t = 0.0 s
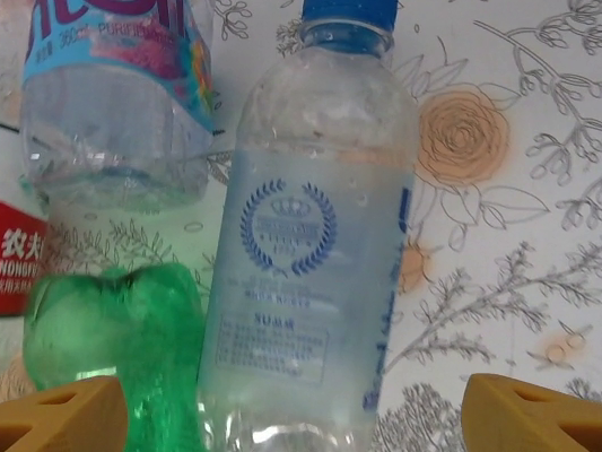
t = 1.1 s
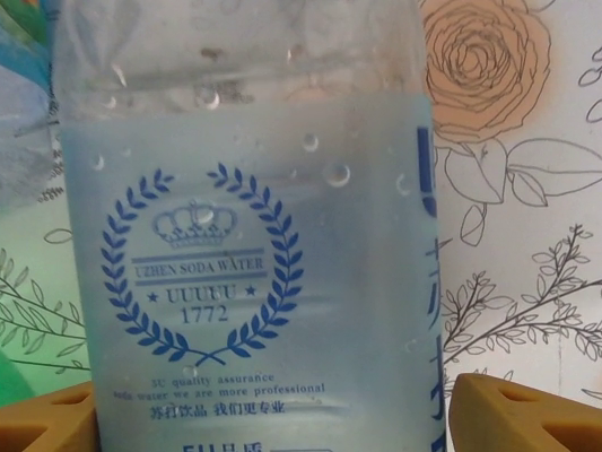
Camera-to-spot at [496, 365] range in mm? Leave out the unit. 116
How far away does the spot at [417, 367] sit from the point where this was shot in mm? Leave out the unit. 68
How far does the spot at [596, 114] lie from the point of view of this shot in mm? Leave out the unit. 109
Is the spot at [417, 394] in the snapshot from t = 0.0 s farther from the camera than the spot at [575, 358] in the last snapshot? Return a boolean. True
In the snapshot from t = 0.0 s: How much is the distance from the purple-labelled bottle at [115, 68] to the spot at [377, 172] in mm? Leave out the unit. 77
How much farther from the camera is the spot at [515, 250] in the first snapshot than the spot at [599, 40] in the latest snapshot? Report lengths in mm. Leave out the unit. 68
